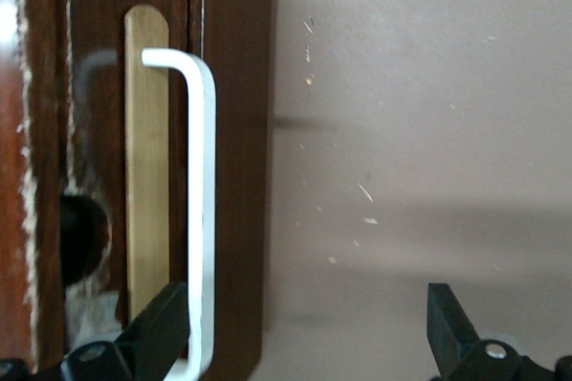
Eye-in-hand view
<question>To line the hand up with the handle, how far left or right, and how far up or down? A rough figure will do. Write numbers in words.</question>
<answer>left by five centimetres, up by one centimetre</answer>
